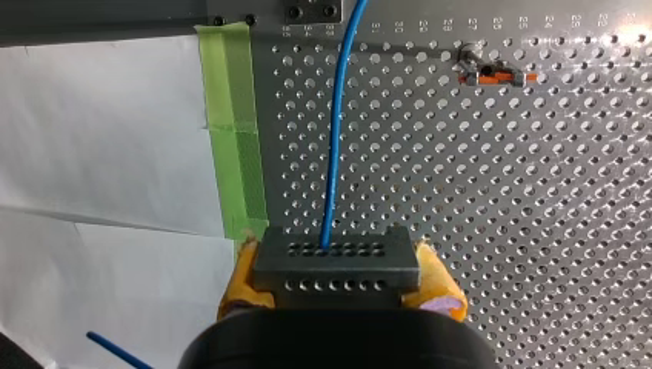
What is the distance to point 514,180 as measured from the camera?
0.424 meters

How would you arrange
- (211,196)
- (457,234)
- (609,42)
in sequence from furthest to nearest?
(211,196) → (457,234) → (609,42)

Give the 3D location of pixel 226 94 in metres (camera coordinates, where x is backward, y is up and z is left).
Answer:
(-0.444, 0.099, 0.097)

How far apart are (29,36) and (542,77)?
490 millimetres

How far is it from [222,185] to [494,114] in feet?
0.892

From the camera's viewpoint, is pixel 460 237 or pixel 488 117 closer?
pixel 488 117

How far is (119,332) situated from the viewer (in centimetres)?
59.9

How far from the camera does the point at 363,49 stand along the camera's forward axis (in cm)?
40.8

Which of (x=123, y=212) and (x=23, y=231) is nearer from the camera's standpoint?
(x=123, y=212)

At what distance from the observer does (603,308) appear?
17.98 inches

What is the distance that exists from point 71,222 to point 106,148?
0.111m

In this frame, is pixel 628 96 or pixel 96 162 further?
pixel 96 162

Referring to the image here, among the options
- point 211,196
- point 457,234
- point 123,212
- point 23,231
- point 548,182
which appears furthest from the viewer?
point 23,231

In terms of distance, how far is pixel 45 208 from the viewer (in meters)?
0.546

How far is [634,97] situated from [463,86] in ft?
0.450

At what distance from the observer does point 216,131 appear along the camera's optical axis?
1.505 ft

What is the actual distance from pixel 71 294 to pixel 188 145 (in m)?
0.278

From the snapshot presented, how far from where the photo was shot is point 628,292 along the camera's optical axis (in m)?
0.446

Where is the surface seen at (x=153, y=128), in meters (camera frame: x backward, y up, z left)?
(-0.471, 0.070, 0.178)

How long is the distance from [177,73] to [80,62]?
0.336ft

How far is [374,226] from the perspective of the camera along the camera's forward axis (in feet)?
1.544

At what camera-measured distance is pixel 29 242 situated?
1.847ft

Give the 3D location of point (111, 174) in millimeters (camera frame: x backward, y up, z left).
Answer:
(-504, 25, 235)
